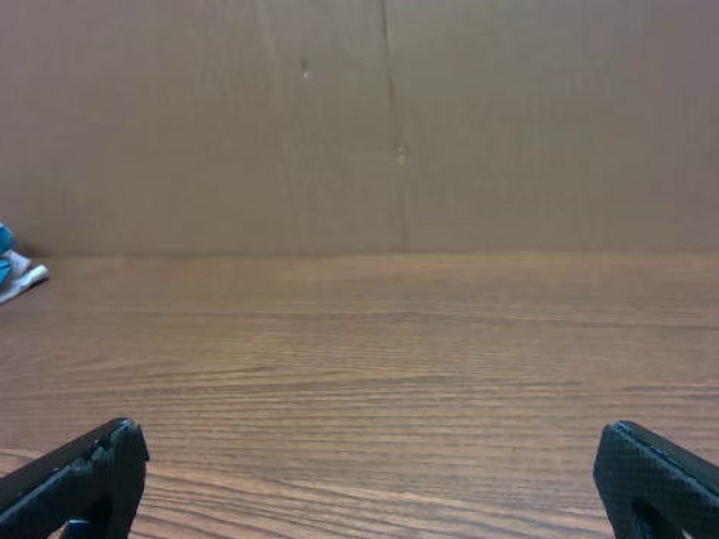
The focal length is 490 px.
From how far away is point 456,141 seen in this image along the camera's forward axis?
56.9 cm

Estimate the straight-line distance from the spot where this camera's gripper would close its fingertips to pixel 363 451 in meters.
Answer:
0.266

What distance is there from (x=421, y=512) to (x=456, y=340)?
188 millimetres

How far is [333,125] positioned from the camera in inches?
23.38

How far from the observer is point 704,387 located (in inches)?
14.08

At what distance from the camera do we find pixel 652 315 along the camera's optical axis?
45.1 centimetres

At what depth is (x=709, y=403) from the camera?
1.126 ft

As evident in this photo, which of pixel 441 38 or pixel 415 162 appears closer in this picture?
pixel 441 38

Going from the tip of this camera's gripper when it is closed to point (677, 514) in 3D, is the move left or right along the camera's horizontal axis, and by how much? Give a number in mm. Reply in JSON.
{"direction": "right", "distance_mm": 46}

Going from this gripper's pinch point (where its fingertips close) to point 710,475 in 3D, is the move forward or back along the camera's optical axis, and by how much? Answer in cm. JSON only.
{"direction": "back", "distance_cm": 2.7}

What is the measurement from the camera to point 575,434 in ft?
1.092

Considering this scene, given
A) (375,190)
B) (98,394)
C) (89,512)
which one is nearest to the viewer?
(89,512)

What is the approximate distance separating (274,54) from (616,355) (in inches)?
19.06

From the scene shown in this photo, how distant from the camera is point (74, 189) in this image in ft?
2.412

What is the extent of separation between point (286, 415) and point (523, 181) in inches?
15.03

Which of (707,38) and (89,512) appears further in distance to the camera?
(707,38)

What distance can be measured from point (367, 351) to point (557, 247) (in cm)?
29.6

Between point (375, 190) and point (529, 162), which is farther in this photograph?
point (375, 190)

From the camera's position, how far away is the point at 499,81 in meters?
0.528

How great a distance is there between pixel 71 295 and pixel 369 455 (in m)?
0.509

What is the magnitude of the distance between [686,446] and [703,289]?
23.8 cm

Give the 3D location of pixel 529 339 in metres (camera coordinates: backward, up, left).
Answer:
(-0.440, -0.064, -0.156)

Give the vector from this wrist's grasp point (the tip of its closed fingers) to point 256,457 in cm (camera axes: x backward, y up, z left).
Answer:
(-25.5, -10.0, 7.5)

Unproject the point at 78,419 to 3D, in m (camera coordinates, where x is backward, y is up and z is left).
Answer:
(-0.412, -0.127, 0.236)

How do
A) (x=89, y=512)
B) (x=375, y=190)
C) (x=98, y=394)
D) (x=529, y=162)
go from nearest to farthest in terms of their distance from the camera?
(x=89, y=512) < (x=98, y=394) < (x=529, y=162) < (x=375, y=190)

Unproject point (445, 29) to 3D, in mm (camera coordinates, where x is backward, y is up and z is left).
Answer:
(-517, 259, -93)

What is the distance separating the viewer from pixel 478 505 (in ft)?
0.960
